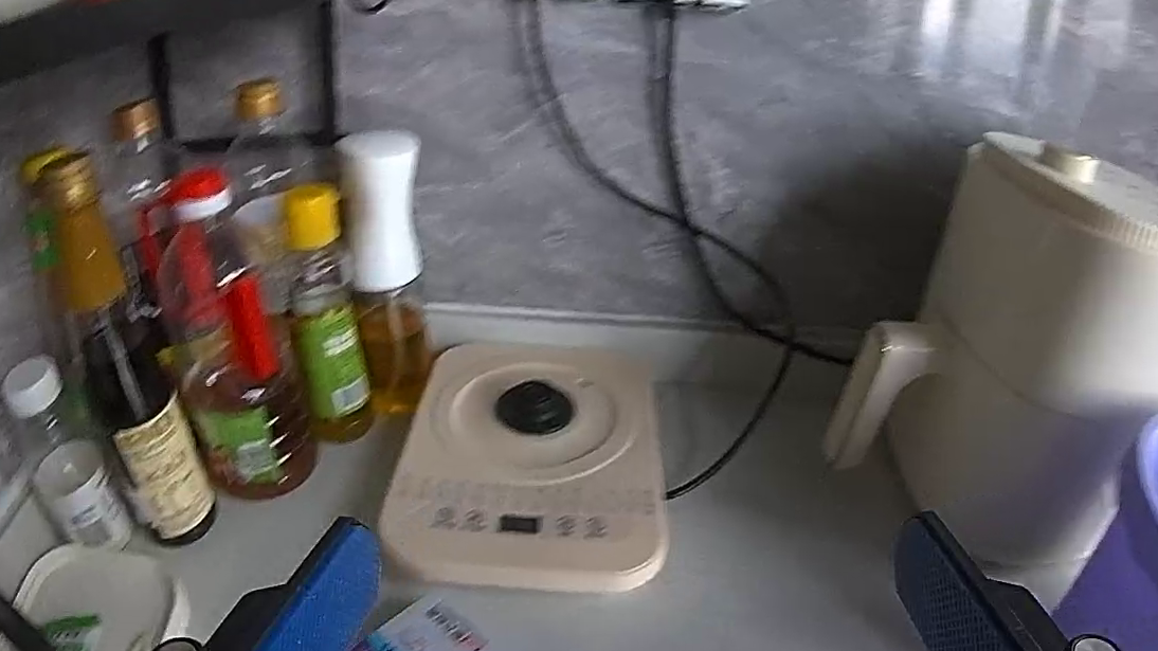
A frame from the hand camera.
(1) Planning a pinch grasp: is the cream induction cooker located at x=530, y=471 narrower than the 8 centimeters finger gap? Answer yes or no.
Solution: no
